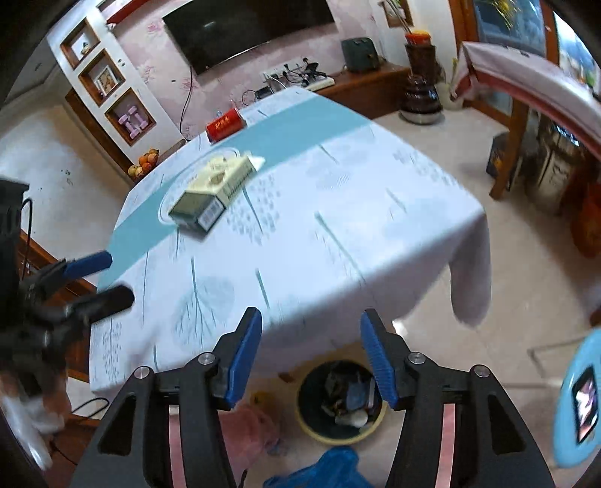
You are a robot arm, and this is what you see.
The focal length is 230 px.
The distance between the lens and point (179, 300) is 25.3 cm.
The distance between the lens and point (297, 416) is 52.6 cm.
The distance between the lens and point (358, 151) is 28.8 cm.
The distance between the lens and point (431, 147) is 121.4 cm.
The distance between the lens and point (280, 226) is 25.8 cm.
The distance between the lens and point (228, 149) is 42.4 cm.
